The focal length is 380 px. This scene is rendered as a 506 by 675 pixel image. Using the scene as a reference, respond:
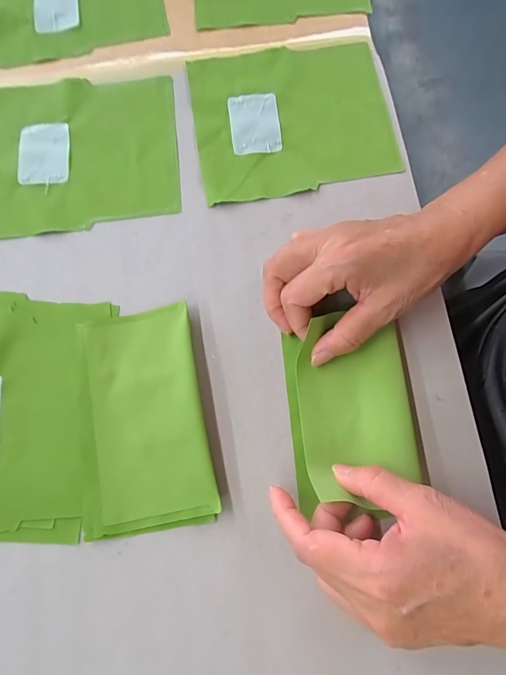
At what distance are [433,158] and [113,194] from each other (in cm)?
124.3

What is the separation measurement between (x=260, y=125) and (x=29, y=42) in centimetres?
23.5

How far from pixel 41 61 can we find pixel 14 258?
20.3 centimetres

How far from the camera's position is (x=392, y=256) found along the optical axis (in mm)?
238

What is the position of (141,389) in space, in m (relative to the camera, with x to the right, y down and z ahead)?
(-0.079, 0.038, 0.271)

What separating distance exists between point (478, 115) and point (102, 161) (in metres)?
1.50

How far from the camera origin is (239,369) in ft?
0.92

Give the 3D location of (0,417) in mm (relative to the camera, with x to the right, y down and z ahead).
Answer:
(-178, 58, 267)

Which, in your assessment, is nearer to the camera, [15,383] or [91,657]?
[91,657]

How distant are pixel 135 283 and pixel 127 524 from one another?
0.18m

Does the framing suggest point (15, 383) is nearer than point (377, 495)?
No

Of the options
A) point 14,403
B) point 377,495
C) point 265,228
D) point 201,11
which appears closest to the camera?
point 377,495

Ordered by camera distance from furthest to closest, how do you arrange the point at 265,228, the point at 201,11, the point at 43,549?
the point at 201,11
the point at 265,228
the point at 43,549

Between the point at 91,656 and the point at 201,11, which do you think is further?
the point at 201,11

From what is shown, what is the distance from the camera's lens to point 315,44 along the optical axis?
0.37m

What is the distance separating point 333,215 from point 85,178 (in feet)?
0.69

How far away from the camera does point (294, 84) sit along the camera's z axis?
36.2 centimetres

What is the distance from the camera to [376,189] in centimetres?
32.5

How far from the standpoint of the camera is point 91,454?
0.26m

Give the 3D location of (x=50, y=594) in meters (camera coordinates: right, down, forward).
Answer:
(-0.131, 0.167, 0.233)

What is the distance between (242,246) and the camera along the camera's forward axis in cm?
31.2

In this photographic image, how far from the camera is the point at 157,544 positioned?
24.3 cm

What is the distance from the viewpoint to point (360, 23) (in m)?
0.38
